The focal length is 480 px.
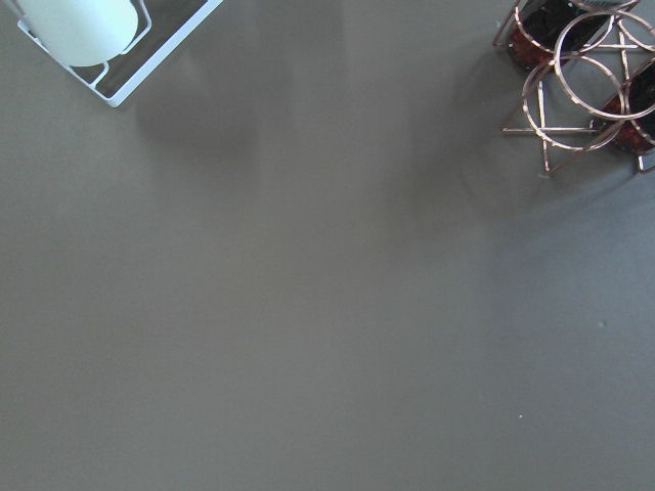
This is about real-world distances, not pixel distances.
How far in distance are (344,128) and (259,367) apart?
0.230 metres

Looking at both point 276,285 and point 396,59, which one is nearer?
point 276,285

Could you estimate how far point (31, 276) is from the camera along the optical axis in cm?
42.0

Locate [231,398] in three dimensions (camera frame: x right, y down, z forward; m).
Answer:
(-0.080, 0.125, 0.398)

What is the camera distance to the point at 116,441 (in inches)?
15.39

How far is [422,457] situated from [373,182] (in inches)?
9.39

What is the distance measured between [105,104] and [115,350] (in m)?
0.231

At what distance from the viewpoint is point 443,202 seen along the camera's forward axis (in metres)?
0.432

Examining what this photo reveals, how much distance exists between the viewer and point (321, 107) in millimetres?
451

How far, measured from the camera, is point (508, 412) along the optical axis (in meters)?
0.394

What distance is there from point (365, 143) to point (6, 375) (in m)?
0.373

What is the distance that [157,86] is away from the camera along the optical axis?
0.457 metres

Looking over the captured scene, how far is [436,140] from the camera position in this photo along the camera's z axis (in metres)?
0.444

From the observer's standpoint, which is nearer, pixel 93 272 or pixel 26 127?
pixel 93 272

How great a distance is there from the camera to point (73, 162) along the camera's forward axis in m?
0.441

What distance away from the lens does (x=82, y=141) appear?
44.5 cm

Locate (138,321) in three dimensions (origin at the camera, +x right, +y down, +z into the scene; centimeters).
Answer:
(-16.3, 6.3, 41.1)

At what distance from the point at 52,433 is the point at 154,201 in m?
0.212

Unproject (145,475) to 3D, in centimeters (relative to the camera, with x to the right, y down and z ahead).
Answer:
(-14.8, 18.4, 38.5)

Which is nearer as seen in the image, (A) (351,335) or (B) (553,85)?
(A) (351,335)

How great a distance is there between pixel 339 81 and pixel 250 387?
29.3 cm
